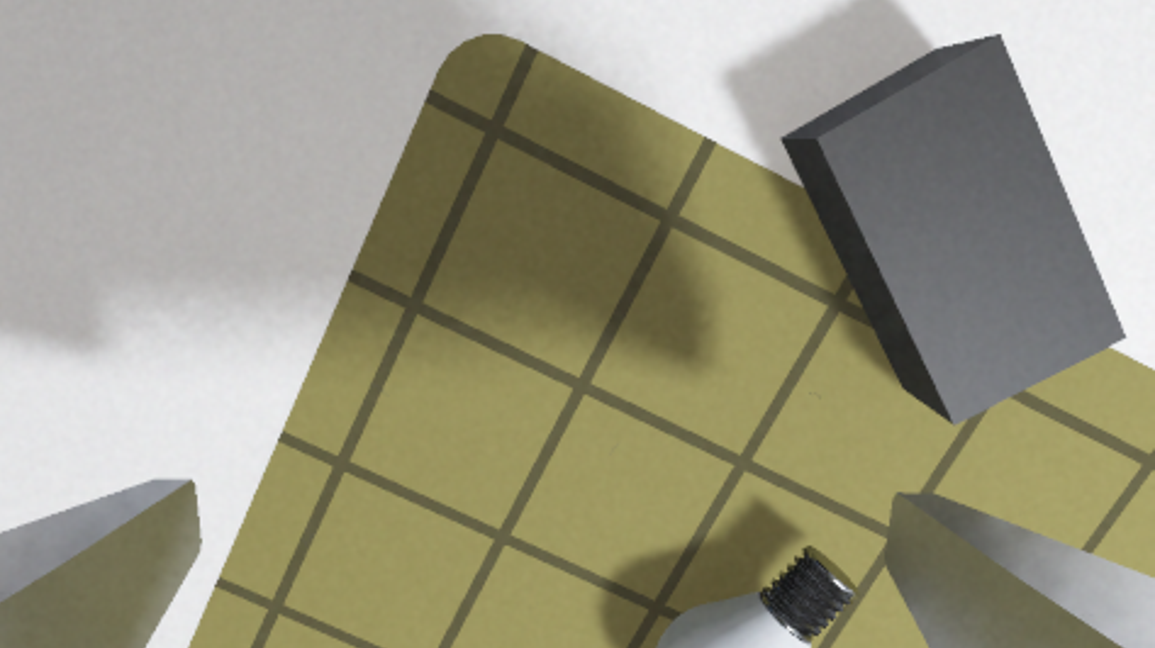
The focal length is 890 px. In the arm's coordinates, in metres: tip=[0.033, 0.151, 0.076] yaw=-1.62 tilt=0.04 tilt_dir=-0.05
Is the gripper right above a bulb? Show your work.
Bulb: pixel (751, 637)
Where the gripper would land: (543, 424)
Offset right in the picture: about 0.041 m
Offset up in the picture: about -0.035 m
Picture right, in the arm's axes = (cos(yaw), sin(yaw)) = (cos(-1.62), sin(-1.62)) = (-0.049, -0.999)
Picture up, in the arm's axes = (-sin(yaw), cos(yaw)) = (0.999, -0.049)
Move = offset right * picture right + offset up * picture up = 0.041 * (-0.049, -0.999) + (-0.035) * (0.999, -0.049) = (-0.037, -0.039) m
Target = tip + move = (0.033, 0.151) + (-0.037, -0.039) = (-0.004, 0.112) m
Distance to move = sqrt((-0.037)^2 + (-0.039)^2) = 0.054 m
Lined up (within 0.02 m)? 0.054 >= 0.02, so no
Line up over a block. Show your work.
Block: pixel (956, 230)
Where the gripper would land: (543, 424)
Offset right in the picture: about 0.068 m
Offset up in the picture: about 0.043 m
Picture right, in the arm's axes = (cos(yaw), sin(yaw)) = (cos(-1.62), sin(-1.62)) = (-0.049, -0.999)
Picture up, in the arm's axes = (-sin(yaw), cos(yaw)) = (0.999, -0.049)
Move = offset right * picture right + offset up * picture up = 0.068 * (-0.049, -0.999) + 0.043 * (0.999, -0.049) = (0.040, -0.070) m
Target = tip + move = (0.033, 0.151) + (0.040, -0.070) = (0.073, 0.081) m
Distance to move = sqrt(0.040^2 + (-0.070)^2) = 0.081 m
Lined up before moving (within 0.02 m)? 0.081 >= 0.02, so no
